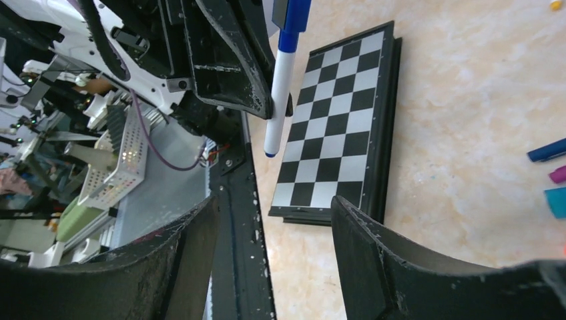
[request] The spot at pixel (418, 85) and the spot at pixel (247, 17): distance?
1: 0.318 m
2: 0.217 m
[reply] 1: 0.318 m
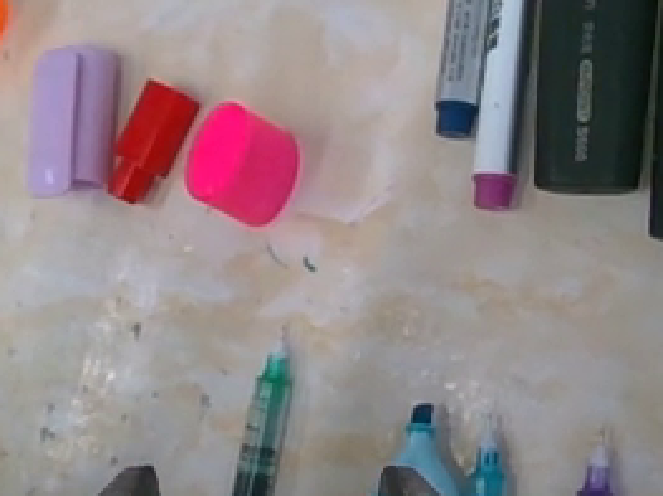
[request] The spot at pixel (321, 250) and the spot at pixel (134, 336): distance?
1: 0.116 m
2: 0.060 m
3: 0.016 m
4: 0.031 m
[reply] 2: 0.060 m
